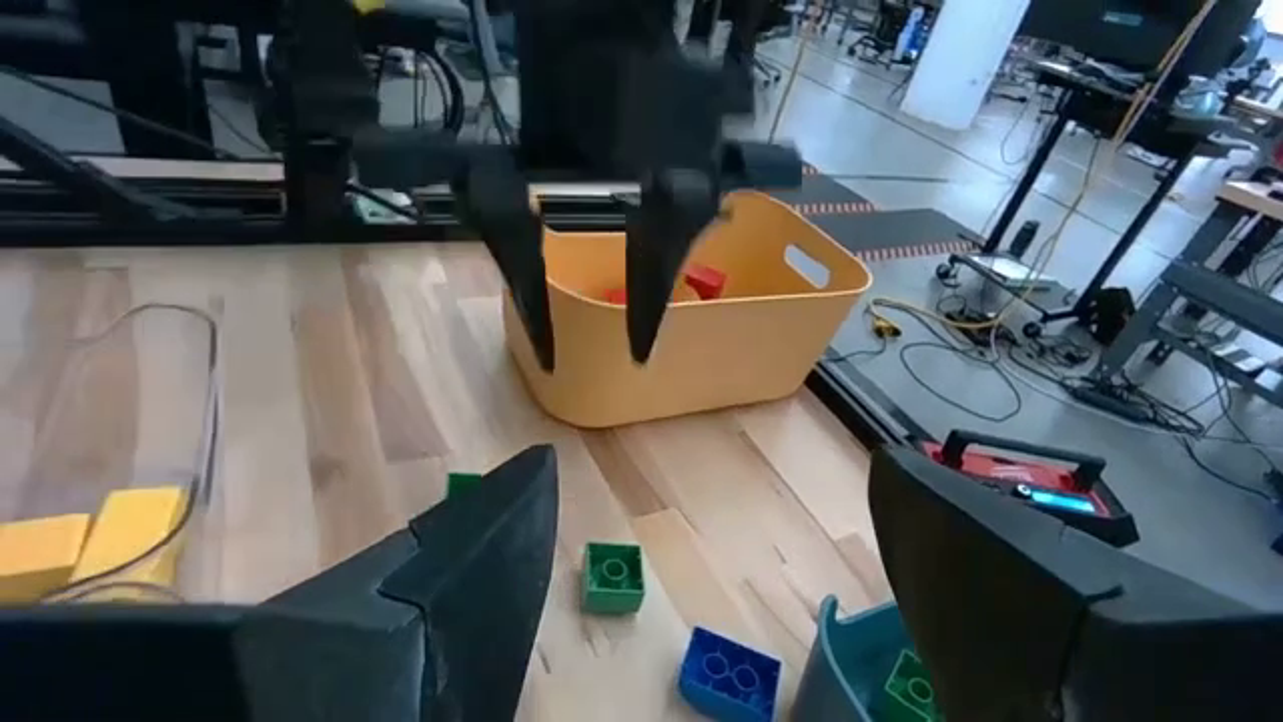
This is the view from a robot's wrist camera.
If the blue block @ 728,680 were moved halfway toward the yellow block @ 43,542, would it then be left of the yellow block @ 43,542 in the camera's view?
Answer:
no
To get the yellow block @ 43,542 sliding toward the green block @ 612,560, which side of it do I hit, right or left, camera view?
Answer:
left
